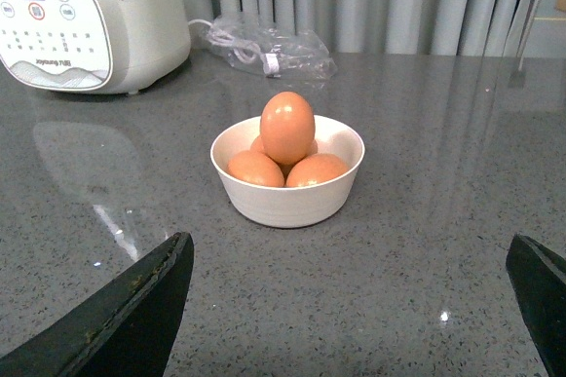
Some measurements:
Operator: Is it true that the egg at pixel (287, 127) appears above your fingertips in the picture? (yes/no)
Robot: yes
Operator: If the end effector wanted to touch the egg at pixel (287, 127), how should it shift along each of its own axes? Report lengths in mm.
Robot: left: 27 mm; down: 53 mm; forward: 182 mm
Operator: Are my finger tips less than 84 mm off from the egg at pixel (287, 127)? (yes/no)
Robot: no
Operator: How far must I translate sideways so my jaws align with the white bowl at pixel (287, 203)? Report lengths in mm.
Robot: left: 25 mm
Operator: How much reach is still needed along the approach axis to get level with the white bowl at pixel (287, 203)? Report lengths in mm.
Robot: 142 mm
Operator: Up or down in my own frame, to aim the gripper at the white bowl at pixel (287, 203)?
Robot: down
